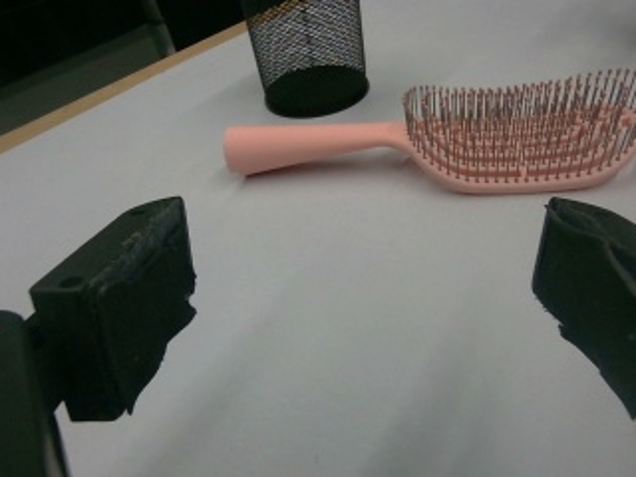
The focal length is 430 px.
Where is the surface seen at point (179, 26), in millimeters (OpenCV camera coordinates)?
(-542, -831, 1709)

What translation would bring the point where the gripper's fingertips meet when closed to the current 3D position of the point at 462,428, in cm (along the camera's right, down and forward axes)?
(3.3, 6.0, 2.8)

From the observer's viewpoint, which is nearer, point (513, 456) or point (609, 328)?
point (609, 328)

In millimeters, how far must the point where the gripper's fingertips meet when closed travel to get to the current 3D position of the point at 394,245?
99

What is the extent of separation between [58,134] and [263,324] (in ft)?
0.978

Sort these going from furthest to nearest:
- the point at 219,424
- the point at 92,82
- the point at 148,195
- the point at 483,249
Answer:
the point at 92,82, the point at 148,195, the point at 483,249, the point at 219,424

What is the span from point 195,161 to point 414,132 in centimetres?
15.0

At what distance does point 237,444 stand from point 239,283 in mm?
76

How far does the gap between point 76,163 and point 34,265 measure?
0.111 metres

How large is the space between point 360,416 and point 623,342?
0.315 feet

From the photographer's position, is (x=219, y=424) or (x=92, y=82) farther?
(x=92, y=82)

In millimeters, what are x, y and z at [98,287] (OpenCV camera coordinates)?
(-34, 8, 68)

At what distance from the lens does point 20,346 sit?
0.205 ft

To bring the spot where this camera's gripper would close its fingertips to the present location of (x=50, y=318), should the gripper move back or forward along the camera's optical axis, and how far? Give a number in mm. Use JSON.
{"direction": "back", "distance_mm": 43}

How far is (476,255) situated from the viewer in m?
0.194

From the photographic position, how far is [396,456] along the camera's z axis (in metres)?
0.136

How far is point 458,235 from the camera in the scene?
20.6 cm

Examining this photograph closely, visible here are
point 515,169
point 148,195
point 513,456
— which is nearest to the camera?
point 513,456

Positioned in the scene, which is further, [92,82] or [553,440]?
[92,82]

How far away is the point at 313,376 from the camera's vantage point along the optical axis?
0.533ft

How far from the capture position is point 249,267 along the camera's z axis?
21.3cm

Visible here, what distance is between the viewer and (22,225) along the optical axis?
0.274 metres

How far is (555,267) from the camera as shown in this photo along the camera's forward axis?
0.283ft

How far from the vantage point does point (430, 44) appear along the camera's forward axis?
38.8cm

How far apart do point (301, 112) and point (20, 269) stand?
201mm

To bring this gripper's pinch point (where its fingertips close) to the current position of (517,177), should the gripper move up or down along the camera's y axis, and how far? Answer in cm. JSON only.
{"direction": "up", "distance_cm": 3.3}

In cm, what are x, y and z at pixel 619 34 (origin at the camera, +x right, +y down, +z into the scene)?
(25.1, -17.0, 34.7)
